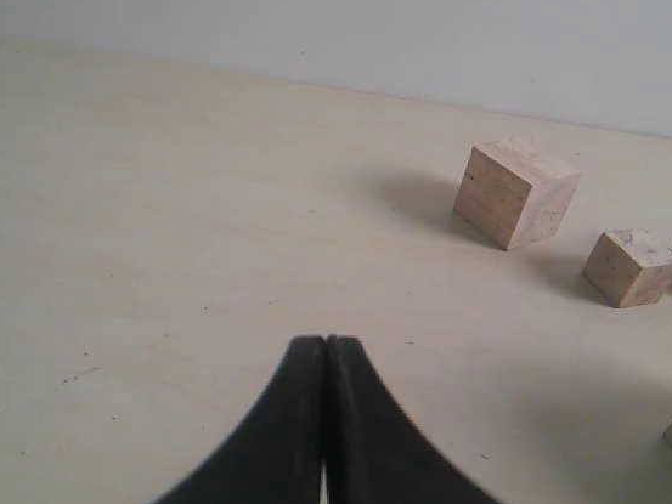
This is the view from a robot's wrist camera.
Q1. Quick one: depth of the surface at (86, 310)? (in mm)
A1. 356 mm.

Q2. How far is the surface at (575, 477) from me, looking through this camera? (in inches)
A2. 12.1 in.

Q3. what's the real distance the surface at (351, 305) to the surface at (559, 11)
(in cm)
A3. 41.1 cm.

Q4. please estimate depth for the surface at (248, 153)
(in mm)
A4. 524 mm.

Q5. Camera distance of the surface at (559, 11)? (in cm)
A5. 60.1 cm.

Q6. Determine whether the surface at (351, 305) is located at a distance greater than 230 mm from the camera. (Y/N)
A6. Y.

